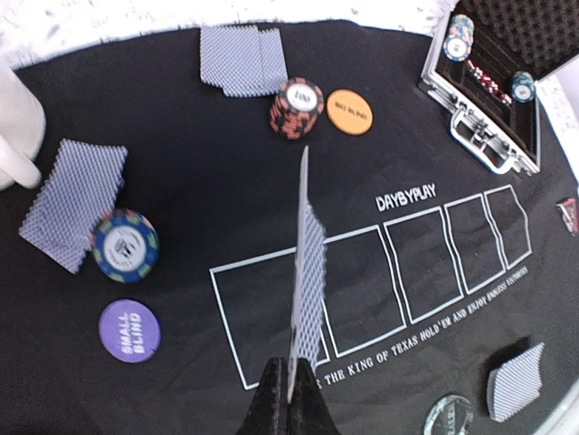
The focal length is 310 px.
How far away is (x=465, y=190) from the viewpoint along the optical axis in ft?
0.991

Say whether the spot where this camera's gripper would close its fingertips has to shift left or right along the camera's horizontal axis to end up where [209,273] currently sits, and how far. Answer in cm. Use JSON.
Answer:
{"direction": "left", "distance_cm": 5.8}

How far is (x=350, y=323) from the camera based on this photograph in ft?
0.779

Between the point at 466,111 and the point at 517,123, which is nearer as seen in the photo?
the point at 466,111

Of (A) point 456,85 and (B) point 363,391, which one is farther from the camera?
(A) point 456,85

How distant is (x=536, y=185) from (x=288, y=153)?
37.2cm

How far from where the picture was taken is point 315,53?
30.1 cm

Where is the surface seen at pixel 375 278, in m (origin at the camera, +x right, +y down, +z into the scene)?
(0.076, 0.055, 0.252)

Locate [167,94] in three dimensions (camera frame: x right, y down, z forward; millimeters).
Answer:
(-108, -108, 251)

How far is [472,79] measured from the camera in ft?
1.142

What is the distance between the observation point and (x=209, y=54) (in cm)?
26.1

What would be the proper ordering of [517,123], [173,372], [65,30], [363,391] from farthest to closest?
[517,123] > [65,30] > [363,391] > [173,372]

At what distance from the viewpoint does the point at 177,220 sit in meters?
0.227

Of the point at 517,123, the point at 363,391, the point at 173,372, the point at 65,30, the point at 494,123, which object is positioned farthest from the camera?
the point at 517,123

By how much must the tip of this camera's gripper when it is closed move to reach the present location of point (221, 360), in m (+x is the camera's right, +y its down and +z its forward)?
(-0.049, 0.057, 0.114)

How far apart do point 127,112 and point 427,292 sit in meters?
0.317

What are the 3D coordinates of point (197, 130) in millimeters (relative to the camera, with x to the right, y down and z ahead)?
(-76, -71, 249)

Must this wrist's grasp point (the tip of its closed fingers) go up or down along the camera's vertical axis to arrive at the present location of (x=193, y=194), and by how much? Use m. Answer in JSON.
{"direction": "up", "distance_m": 0.067}

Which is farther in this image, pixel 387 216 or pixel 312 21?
pixel 312 21

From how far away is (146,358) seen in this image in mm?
193

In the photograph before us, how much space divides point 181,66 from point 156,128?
72mm

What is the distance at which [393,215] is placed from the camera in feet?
0.890

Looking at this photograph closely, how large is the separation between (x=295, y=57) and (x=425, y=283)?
0.258 meters

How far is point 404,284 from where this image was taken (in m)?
0.257

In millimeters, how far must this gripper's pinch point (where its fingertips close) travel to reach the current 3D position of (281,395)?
19

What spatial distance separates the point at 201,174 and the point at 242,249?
6.9 cm

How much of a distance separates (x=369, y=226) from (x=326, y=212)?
1.64 inches
